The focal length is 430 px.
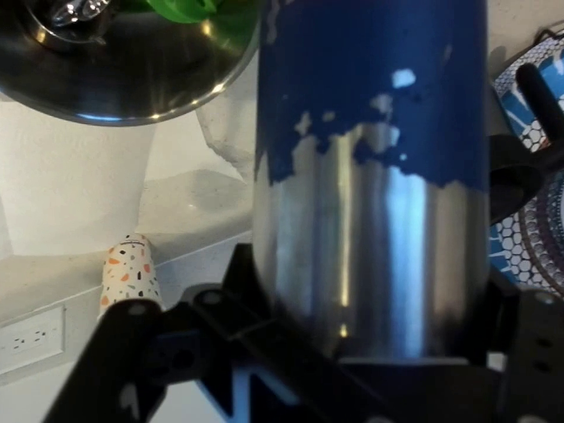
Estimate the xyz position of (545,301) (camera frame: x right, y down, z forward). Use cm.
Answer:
(7.2, 2.5, 12.0)

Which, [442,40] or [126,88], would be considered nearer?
[442,40]

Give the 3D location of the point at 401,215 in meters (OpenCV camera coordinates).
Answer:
(0.031, 0.001, 0.112)

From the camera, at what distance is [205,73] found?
0.962ft

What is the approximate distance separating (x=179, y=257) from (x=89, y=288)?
171mm

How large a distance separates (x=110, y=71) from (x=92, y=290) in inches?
20.94

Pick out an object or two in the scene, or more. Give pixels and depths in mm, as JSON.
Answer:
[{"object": "pot", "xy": [113, 106], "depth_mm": 287}, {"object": "flask", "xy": [371, 117], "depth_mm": 113}]

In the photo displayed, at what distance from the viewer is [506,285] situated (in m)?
0.131

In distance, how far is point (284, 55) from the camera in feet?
0.407

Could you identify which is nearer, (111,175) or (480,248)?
(480,248)

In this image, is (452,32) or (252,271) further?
(252,271)

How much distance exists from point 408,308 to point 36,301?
77.0 centimetres

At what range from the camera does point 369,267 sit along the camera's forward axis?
111mm

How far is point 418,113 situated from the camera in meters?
0.113

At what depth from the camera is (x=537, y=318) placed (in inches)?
4.23

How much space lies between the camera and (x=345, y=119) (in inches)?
4.50

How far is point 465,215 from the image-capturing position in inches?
4.65

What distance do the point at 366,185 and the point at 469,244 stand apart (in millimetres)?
34
